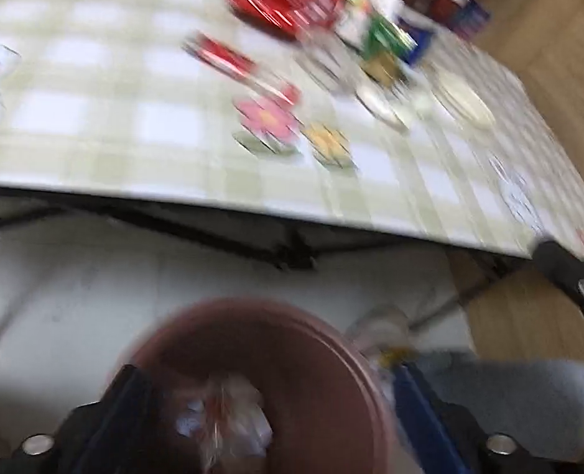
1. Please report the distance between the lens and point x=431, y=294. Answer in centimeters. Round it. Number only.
96
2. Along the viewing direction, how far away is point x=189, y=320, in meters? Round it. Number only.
0.30
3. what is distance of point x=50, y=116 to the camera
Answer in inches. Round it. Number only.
6
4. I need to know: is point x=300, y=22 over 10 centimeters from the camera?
Yes
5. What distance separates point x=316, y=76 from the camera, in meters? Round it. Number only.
0.29
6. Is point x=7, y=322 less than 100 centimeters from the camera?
Yes
